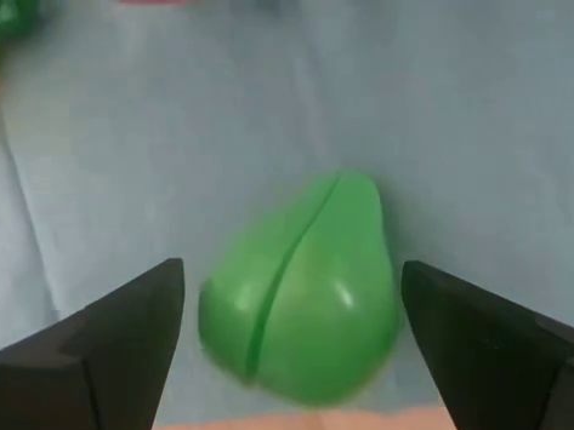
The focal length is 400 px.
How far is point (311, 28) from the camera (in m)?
0.120
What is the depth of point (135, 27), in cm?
13.1
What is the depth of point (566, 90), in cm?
10.9
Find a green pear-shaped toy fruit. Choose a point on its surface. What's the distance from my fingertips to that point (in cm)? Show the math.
Where the fingertips would meet: pixel (300, 283), depth ≈ 10.9 cm
Green pear-shaped toy fruit: pixel (300, 307), depth ≈ 9.2 cm
Forward = object depth − fingertip depth = 9.2 − 10.9 = -1.7 cm
Right of the fingertips ≈ -0.2 cm
Down from the fingertips ≈ 0.3 cm
Total distance = √(forward² + right² + down²) = √((-1.7)² + (-0.2)² + 0.3²) = 1.7 cm
